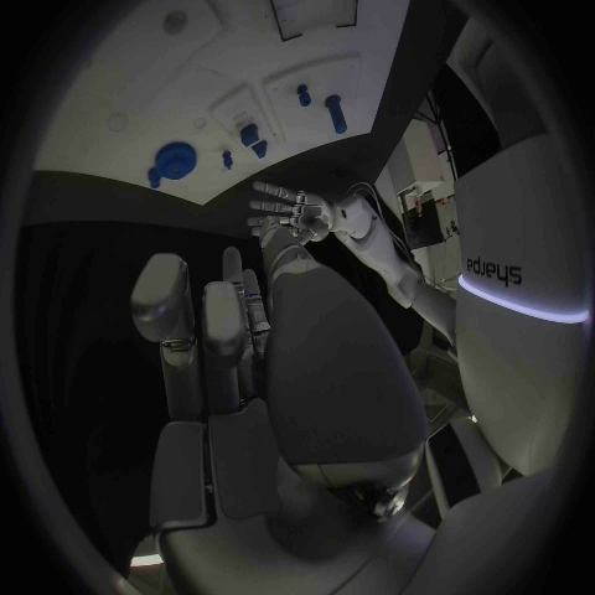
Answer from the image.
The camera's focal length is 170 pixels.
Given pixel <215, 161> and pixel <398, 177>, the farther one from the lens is pixel <398, 177>.
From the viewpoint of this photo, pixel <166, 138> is 135 mm away.
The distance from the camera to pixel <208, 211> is 375 mm.
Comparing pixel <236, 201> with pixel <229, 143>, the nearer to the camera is pixel <229, 143>.
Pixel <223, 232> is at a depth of 562 mm.
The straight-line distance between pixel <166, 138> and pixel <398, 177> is 1637 mm.
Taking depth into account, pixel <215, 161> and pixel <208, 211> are 176 mm apart.
